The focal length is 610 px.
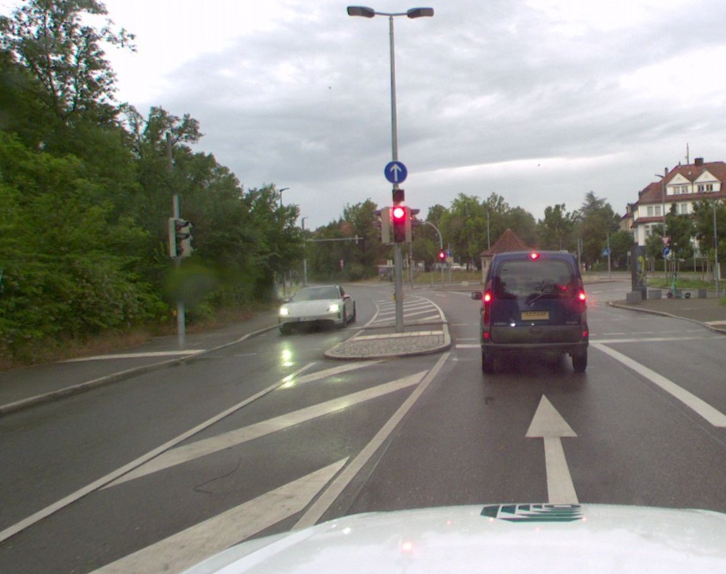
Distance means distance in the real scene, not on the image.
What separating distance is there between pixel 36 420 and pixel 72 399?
1.50 meters

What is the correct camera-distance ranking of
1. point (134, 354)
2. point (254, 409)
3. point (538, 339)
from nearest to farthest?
point (254, 409)
point (538, 339)
point (134, 354)

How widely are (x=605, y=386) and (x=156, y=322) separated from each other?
60.0 feet

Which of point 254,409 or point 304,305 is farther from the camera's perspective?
point 304,305

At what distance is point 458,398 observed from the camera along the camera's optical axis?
7361 millimetres

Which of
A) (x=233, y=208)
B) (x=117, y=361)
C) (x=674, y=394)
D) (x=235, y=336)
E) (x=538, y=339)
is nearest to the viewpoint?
(x=674, y=394)

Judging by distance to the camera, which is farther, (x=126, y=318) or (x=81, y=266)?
(x=126, y=318)

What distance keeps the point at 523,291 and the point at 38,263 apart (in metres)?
12.7

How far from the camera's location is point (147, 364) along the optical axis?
45.0 feet

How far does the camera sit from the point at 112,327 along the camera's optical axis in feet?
63.0

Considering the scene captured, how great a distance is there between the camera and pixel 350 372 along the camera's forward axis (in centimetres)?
1023

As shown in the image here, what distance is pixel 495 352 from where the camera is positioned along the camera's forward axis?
922 cm

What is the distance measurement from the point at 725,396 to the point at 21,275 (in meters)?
15.1

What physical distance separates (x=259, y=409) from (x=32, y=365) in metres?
9.72

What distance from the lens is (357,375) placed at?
9918mm

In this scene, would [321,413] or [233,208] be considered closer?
[321,413]

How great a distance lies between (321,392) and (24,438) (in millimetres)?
3146

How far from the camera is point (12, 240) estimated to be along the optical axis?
55.5ft

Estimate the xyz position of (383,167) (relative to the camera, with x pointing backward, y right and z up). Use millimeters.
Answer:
(-15857, 688, 3006)

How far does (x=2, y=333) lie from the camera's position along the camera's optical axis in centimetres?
1432

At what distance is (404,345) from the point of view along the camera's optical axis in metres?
12.4

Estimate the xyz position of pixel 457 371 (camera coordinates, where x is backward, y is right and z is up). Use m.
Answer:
(-9.41, 1.52, -1.28)

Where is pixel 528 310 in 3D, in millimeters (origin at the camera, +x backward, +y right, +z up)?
(-8544, 2421, -330)
